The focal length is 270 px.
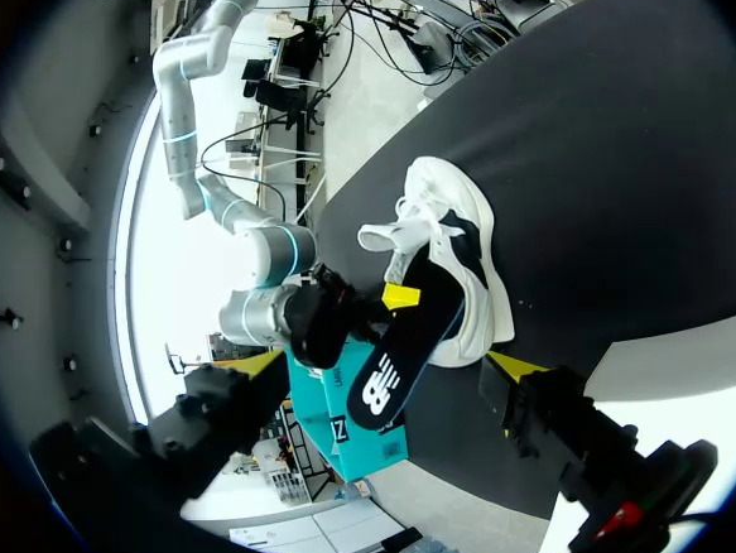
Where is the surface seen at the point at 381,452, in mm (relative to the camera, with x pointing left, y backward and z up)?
(-24, -472, -373)

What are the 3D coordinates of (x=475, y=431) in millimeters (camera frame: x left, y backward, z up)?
(-165, -345, -248)

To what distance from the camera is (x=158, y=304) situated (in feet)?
7.948

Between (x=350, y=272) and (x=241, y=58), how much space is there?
5.074m

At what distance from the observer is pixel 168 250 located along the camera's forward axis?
2556mm

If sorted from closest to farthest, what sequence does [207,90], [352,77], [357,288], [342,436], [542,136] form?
1. [542,136]
2. [342,436]
3. [357,288]
4. [352,77]
5. [207,90]

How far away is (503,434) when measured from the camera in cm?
29.7

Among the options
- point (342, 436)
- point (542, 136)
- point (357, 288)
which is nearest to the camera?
point (542, 136)

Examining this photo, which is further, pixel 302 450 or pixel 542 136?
pixel 302 450

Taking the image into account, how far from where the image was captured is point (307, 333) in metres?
0.300

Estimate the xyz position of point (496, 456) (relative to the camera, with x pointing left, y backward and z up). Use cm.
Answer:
(-19.1, -30.3, -28.0)

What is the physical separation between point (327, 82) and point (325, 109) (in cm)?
44.5

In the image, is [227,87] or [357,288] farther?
[227,87]

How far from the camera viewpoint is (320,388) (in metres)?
0.828

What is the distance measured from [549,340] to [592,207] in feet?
0.512

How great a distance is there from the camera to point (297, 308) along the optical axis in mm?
340

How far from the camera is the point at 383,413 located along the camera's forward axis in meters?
0.223

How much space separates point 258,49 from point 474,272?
5.388m

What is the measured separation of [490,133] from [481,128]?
1.8 centimetres

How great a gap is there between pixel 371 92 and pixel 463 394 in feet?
7.866

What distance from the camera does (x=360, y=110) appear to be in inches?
83.73

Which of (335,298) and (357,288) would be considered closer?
(335,298)

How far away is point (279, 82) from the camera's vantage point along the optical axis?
3.083m
